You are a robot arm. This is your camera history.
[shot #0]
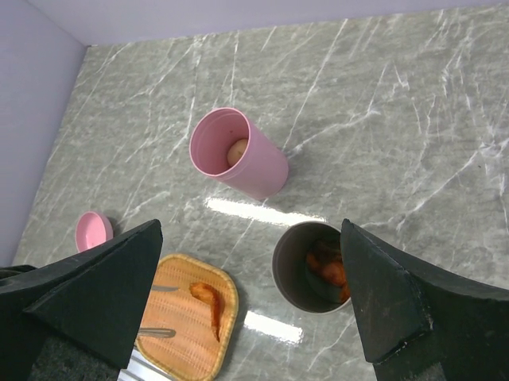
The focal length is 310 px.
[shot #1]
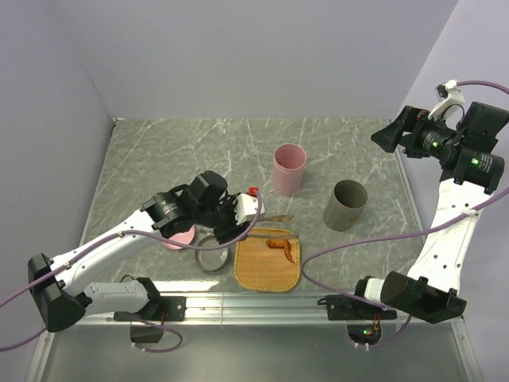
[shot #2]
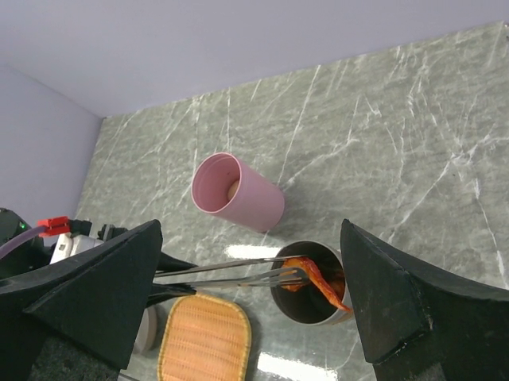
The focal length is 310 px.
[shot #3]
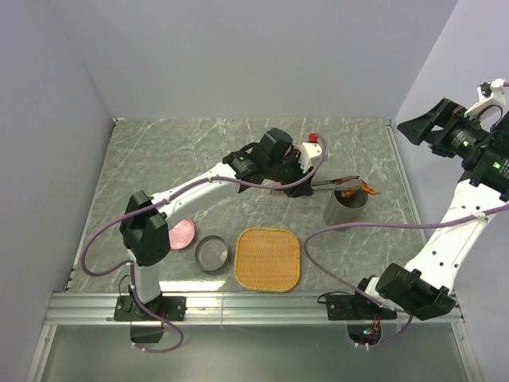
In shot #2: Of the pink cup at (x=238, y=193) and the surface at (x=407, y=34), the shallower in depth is the pink cup at (x=238, y=193).
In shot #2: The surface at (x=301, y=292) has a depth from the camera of four hundred seventy-nine millimetres.
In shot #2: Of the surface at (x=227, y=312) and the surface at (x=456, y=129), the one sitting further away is the surface at (x=227, y=312).
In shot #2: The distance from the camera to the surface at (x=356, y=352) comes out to four hundred seventy-five millimetres.
